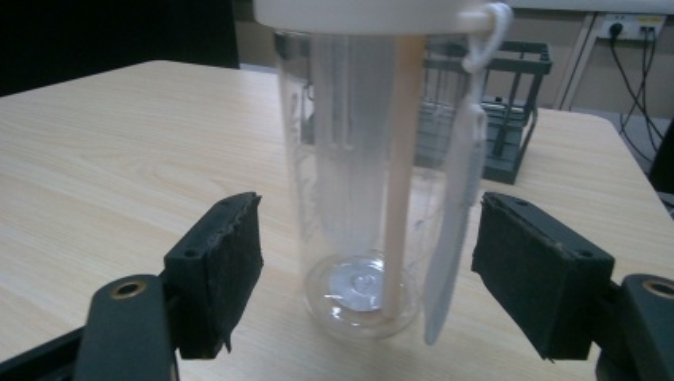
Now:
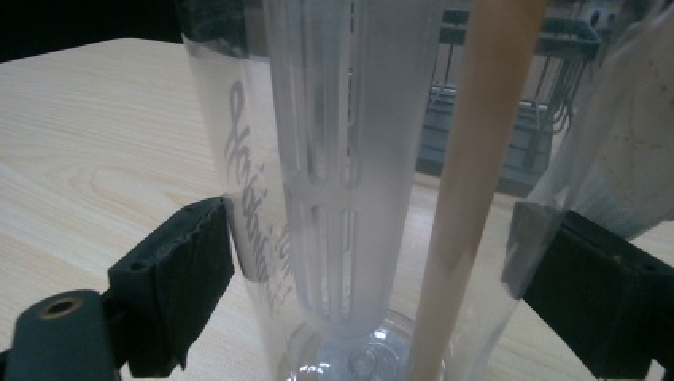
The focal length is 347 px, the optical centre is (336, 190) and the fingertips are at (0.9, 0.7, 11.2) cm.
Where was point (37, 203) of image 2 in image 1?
[117, 187]
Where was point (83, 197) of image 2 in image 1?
[151, 183]
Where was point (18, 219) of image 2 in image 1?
[107, 197]
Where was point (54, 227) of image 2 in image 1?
[134, 202]
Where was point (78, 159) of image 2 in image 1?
[140, 157]
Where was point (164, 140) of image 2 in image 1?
[204, 143]
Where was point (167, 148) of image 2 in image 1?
[208, 148]
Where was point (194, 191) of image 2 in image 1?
[233, 179]
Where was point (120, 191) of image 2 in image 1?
[177, 178]
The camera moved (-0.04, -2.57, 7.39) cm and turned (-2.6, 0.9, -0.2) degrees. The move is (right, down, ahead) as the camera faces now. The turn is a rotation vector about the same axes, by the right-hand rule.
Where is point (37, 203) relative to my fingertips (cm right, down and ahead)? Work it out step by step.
In image 1: (117, 187)
Lens distortion: small
With the camera's turn undone = (117, 187) rotated by (2.6, -0.9, 0.2) degrees = (109, 170)
Disparity in x = 109 - 37 = 72 px
Pixels from centre = 109 - 336 = -227 px
Depth = (focal length * move right - pixels from centre * move ahead) / disparity = (347 * (-0.04) - (-227) * 7.39) / 72 = (-13.88 - (-1677.53)) / 72 = 1663.65 / 72 = 23.1 cm
Right of the camera ~ -20.1 cm
Down from the camera ~ 0.9 cm
From the fingertips = (right, down, depth) - fingertips = (-20.1, 0.9, 23.1) - (0.9, 0.7, 11.2) = (-21.0, 0.2, 11.9) cm
Would closing now pinch that exact spot? no
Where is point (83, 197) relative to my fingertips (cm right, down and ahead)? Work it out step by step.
In image 1: (151, 183)
Lens distortion: small
With the camera's turn undone = (151, 183) rotated by (2.6, -0.9, 0.2) degrees = (144, 166)
Disparity in x = 144 - 83 = 61 px
Pixels from centre = 144 - 336 = -192 px
Depth = (focal length * move right - pixels from centre * move ahead) / disparity = (347 * (-0.04) - (-192) * 7.39) / 61 = (-13.88 - (-1418.88)) / 61 = 1405 / 61 = 23.0 cm
Right of the camera ~ -16.9 cm
Down from the camera ~ 0.5 cm
From the fingertips = (right, down, depth) - fingertips = (-16.9, 0.5, 23.0) - (0.9, 0.7, 11.2) = (-17.8, -0.2, 11.8) cm
Would closing now pinch that exact spot? no
